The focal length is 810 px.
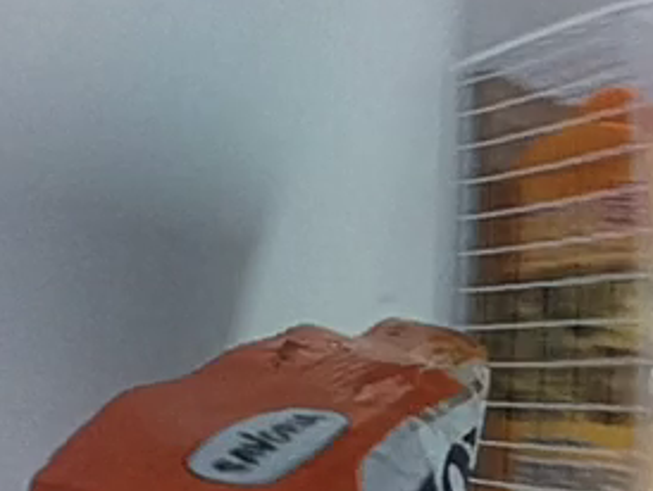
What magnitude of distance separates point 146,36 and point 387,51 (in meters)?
0.103

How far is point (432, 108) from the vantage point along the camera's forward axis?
0.322m

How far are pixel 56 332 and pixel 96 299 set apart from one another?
0.016 metres

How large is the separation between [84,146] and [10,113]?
25 millimetres

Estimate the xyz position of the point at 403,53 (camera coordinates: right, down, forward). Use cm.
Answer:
(3.1, -7.7, 31.8)

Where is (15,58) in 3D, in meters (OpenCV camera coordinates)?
(-0.091, -0.055, 0.222)

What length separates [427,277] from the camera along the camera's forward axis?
0.306 metres

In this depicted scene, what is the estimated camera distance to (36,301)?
21.7 cm

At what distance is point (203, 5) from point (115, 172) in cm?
6.8

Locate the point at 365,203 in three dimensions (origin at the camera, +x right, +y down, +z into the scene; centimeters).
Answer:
(1.4, -1.5, 29.4)

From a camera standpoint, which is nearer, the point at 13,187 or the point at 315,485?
the point at 315,485

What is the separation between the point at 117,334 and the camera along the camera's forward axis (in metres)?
0.230

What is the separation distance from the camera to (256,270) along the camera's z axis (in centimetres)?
26.2

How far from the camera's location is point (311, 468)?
4.00 inches

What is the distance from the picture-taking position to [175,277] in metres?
0.244

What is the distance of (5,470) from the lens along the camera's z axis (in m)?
0.203

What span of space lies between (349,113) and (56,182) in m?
0.115

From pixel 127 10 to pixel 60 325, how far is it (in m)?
0.101

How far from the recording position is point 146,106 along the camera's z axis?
0.246 metres
